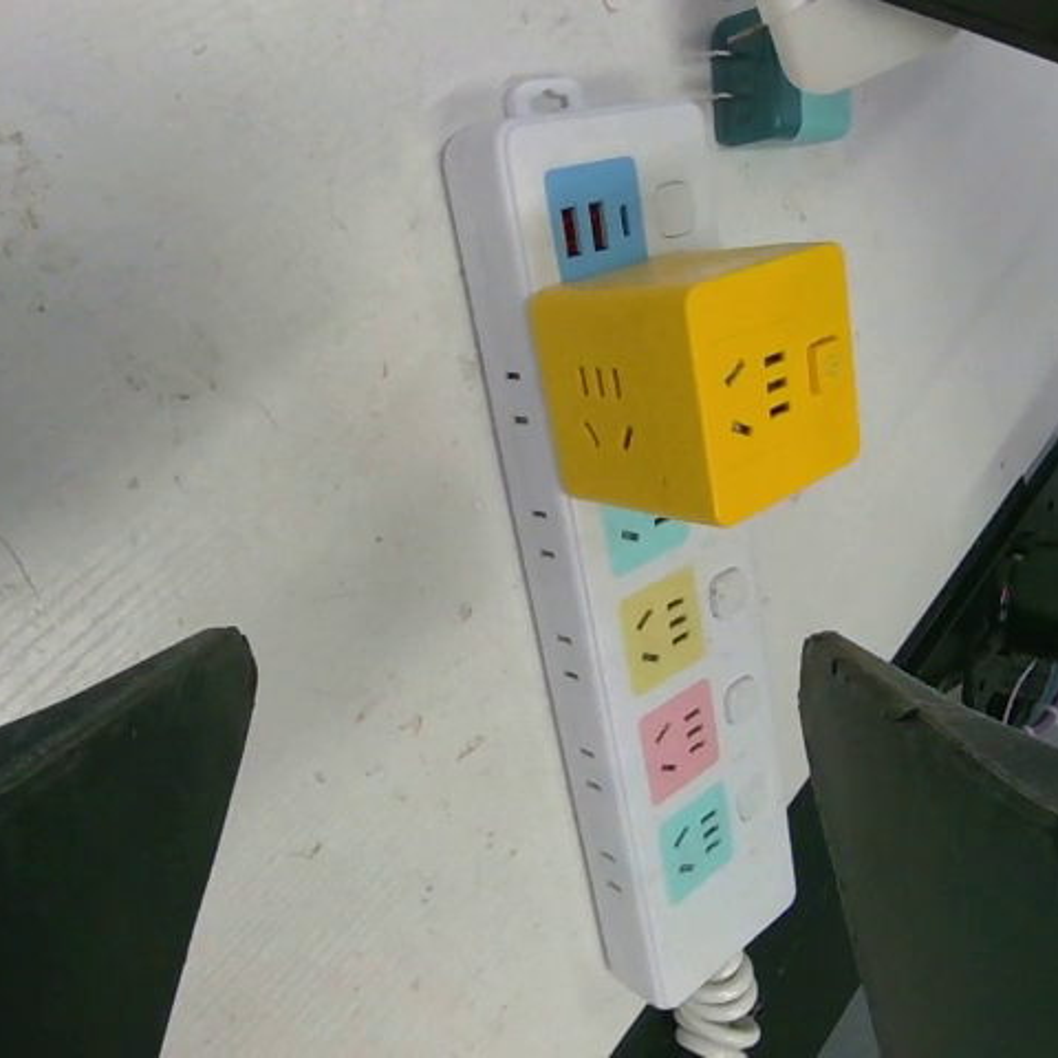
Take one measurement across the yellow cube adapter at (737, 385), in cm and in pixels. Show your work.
Physical span: about 8.0 cm
Endpoints: (547, 403), (854, 375)
Span in the image = sqrt((854 - 547)^2 + (403 - 375)^2) = 308 px
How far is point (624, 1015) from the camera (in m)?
0.372
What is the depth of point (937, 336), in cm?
43.6
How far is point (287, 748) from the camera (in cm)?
26.4
